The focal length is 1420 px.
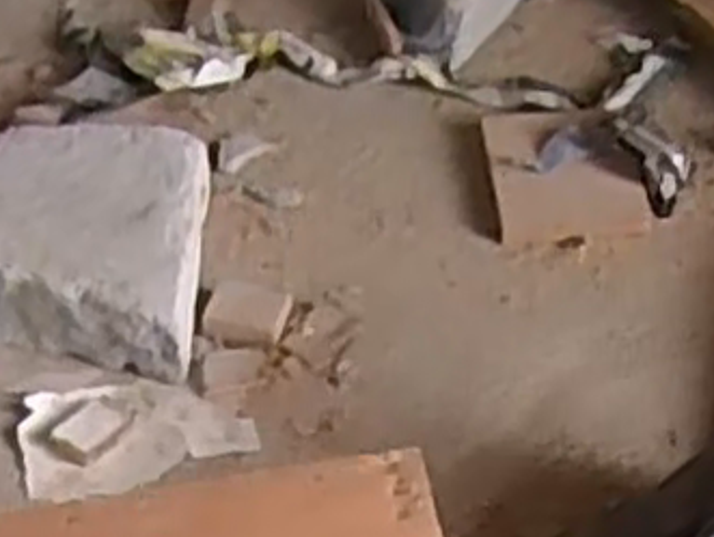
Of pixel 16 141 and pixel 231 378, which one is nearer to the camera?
pixel 231 378

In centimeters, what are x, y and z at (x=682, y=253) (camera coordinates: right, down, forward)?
(24.3, -1.2, 104.9)

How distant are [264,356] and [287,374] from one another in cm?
2.2

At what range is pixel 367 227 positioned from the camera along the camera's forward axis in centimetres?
106.6

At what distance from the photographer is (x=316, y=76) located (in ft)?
3.890

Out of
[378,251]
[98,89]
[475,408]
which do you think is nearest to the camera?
[475,408]

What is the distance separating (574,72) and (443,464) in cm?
42.8

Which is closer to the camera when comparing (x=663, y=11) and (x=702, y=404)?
(x=702, y=404)

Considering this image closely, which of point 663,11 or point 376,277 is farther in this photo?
point 663,11

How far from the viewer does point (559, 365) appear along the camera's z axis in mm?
982

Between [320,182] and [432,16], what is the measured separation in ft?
0.599

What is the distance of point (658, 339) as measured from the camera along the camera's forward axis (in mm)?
994

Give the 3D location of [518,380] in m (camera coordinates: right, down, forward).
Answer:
(0.111, 0.077, 0.970)

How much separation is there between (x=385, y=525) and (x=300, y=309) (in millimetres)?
389

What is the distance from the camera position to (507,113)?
113.9 cm

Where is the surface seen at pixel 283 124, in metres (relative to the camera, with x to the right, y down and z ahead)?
(-0.058, -0.115, 1.149)

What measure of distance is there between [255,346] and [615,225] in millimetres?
291

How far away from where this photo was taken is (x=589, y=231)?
106.3cm

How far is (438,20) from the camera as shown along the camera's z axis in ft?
3.849

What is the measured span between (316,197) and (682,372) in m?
0.310

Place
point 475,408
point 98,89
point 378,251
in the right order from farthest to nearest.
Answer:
point 98,89 > point 378,251 > point 475,408

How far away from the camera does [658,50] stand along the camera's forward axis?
1.203 metres

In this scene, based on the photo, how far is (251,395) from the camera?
3.139 ft
